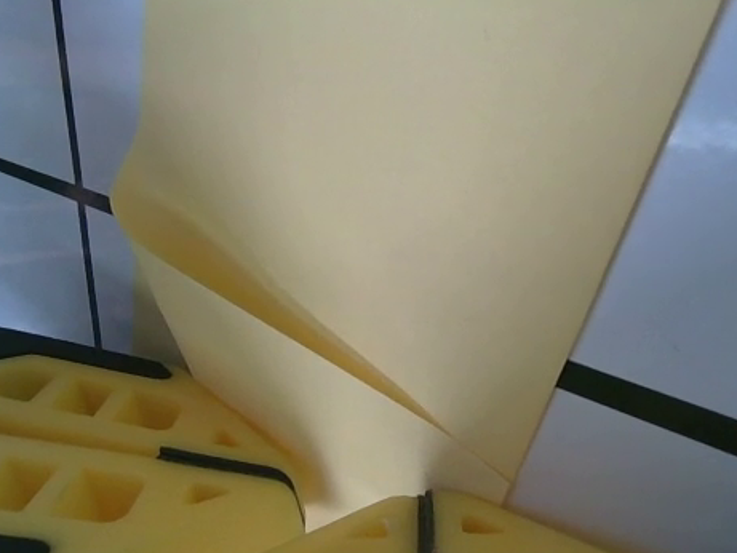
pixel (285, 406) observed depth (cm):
11.2
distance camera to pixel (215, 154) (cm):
11.0
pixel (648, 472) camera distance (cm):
6.8
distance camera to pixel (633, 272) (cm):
6.4
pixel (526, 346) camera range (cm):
7.5
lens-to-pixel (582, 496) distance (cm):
7.4
